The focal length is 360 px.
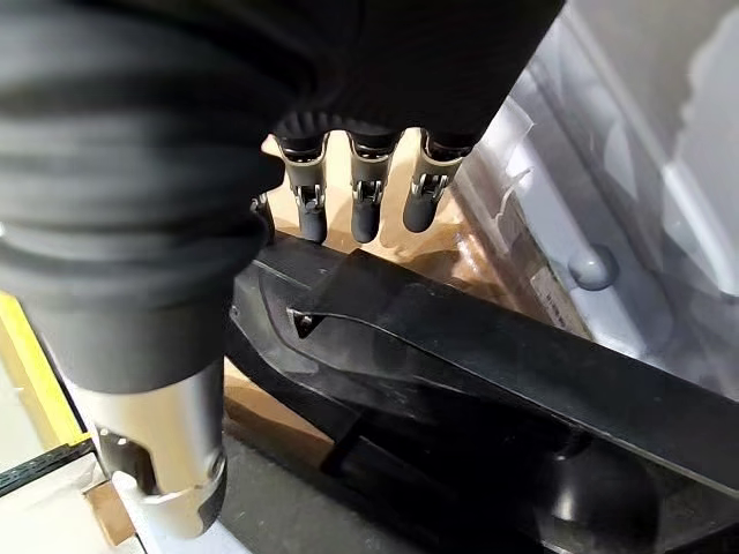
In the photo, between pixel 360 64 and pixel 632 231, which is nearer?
pixel 360 64

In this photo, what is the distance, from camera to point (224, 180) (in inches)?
2.02

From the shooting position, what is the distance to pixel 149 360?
0.06 meters

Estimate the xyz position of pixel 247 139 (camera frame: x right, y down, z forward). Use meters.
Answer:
(-0.015, -0.023, 0.053)

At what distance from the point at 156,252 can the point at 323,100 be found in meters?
0.04

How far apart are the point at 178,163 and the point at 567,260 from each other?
15.23 inches

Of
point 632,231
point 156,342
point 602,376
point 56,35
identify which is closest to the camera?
point 56,35

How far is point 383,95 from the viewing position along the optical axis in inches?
2.79

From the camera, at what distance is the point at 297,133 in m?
0.09

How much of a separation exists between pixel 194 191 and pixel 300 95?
0.02 m

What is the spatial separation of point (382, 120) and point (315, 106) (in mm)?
18

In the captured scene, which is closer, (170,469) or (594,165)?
(170,469)

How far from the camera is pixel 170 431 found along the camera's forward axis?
0.216 feet

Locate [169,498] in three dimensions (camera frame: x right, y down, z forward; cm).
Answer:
(-3.6, 4.0, 7.3)

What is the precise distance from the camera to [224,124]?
49 millimetres

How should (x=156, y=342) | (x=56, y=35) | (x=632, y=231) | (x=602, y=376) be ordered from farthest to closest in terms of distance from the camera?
(x=632, y=231) > (x=602, y=376) > (x=156, y=342) > (x=56, y=35)

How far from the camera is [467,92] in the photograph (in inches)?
2.96

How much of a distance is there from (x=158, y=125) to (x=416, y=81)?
0.05 metres

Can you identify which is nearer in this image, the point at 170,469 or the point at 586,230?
the point at 170,469

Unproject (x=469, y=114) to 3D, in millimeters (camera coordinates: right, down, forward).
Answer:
(26, -41, 82)

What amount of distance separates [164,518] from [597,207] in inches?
15.20

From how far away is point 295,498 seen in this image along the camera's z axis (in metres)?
0.17

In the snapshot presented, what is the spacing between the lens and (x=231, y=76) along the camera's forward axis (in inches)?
1.80
